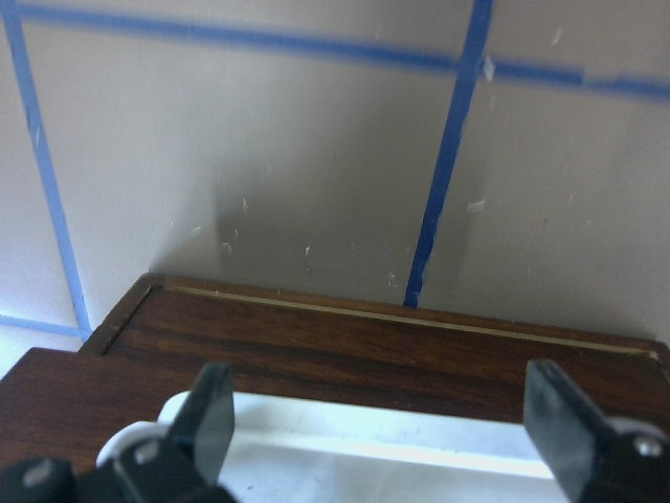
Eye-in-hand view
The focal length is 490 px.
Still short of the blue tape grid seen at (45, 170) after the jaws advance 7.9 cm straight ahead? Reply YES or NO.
YES

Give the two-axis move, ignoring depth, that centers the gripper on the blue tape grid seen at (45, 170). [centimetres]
left 20.9 / up 5.6

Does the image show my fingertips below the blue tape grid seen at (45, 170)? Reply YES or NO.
YES

